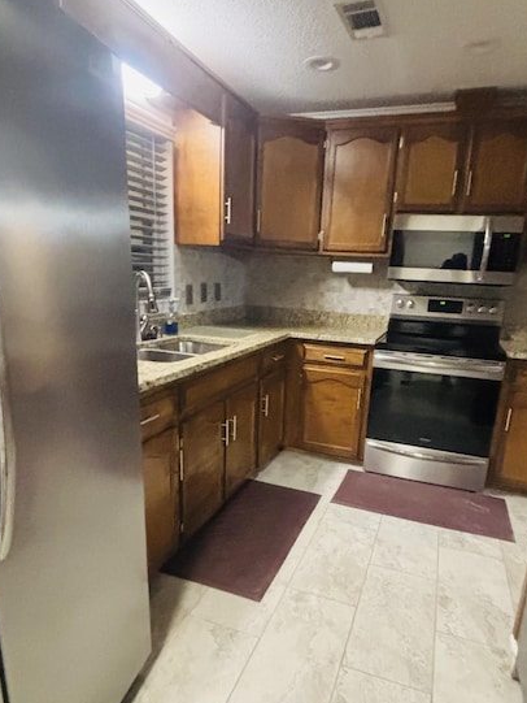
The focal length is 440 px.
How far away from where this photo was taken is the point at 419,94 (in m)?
2.80

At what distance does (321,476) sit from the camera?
288 cm

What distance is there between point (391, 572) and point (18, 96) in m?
2.12

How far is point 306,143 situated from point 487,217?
1277mm

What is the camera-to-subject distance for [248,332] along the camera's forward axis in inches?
117

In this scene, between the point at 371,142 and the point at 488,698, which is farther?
the point at 371,142

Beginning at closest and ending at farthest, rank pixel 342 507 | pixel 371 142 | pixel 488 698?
pixel 488 698 < pixel 342 507 < pixel 371 142

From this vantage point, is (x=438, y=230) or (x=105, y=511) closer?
(x=105, y=511)

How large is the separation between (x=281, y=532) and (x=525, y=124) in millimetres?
2713

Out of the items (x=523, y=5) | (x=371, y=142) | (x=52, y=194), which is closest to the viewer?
(x=52, y=194)

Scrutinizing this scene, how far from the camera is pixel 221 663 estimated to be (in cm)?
143

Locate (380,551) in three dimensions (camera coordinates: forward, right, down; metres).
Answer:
(2.08, 0.59, 1.02)

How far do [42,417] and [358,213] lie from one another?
263 cm

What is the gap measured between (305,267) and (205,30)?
173 centimetres

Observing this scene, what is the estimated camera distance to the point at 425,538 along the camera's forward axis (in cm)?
220

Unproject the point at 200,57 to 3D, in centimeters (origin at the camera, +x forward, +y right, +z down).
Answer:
(244, -32, -150)

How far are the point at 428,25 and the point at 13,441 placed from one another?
7.61 ft

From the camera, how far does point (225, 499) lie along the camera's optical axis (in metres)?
2.40

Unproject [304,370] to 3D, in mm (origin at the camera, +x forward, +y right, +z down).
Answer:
(3073, 292, 159)

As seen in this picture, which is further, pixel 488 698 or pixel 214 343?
pixel 214 343

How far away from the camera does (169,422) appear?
1773mm

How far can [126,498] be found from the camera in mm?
1198

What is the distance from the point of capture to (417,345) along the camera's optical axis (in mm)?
2904
